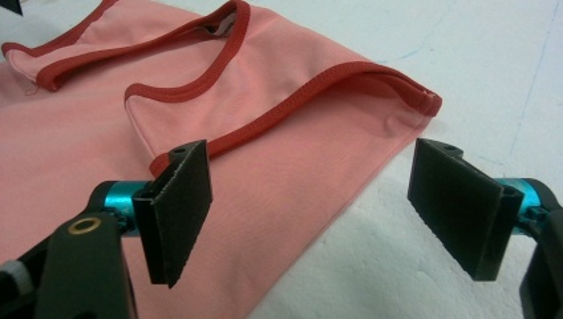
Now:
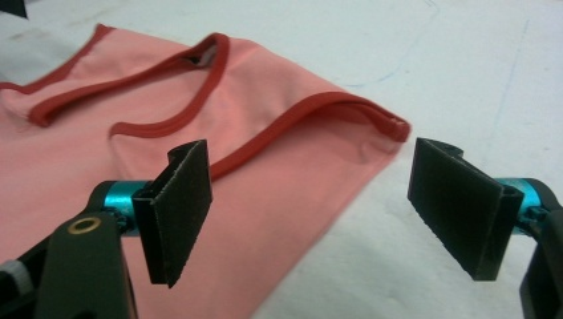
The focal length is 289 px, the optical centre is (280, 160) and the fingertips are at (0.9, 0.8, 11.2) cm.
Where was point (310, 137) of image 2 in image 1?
[333, 109]
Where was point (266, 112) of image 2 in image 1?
[288, 81]
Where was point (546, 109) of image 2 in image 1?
out of view
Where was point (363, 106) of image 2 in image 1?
[392, 78]
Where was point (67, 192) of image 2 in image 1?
[78, 155]
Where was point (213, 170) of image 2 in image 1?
[232, 138]
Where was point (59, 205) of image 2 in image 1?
[70, 168]
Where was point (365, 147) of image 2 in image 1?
[391, 121]
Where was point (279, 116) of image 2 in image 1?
[303, 85]
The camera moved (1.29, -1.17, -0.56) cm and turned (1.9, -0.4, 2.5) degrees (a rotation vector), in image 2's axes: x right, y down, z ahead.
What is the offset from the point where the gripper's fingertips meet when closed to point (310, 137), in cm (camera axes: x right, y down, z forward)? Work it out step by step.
In image 1: (333, 109)
Lens distortion: small
With the camera's turn undone = (333, 109) rotated by (-1.9, 0.4, -2.5) degrees = (333, 116)
Shift in x = 333 - 310 = 23 px
Pixels from centre = 333 - 280 = 53 px
Depth = (focal length × move right - pixels from centre × move ahead) / shift = (289 × 1.29 - 53 × (-0.56)) / 23 = (372.81 - (-29.68)) / 23 = 402.49 / 23 = 17.5 cm
Right of the camera = (x - centre x) × depth / focal length = (310 - 280) × 17.5 / 289 = 1.8 cm
Down from the camera = (y - centre y) × depth / focal length = (137 - 160) × 17.5 / 289 = -1.4 cm
From the fingertips = (right, down, depth) - fingertips = (1.8, -1.4, 17.5) - (0.9, 0.8, 11.2) = (0.9, -2.2, 6.3) cm
Would closing now pinch that exact spot? no
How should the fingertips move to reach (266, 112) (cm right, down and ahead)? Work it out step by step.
In image 1: (288, 81)
Lens distortion: small
With the camera's turn undone = (288, 81) rotated by (-1.9, 0.4, -2.5) degrees = (287, 91)
Shift in x = 287 - 266 = 21 px
Pixels from centre = 287 - 280 = 7 px
Depth = (focal length × move right - pixels from centre × move ahead) / shift = (289 × 1.29 - 7 × (-0.56)) / 21 = (372.81 - (-3.92)) / 21 = 376.73 / 21 = 17.9 cm
Right of the camera = (x - centre x) × depth / focal length = (266 - 280) × 17.9 / 289 = -0.9 cm
Down from the camera = (y - centre y) × depth / focal length = (112 - 160) × 17.9 / 289 = -3.0 cm
From the fingertips = (right, down, depth) - fingertips = (-0.9, -3.0, 17.9) - (0.9, 0.8, 11.2) = (-1.8, -3.8, 6.7) cm
Would closing now pinch that exact spot? no
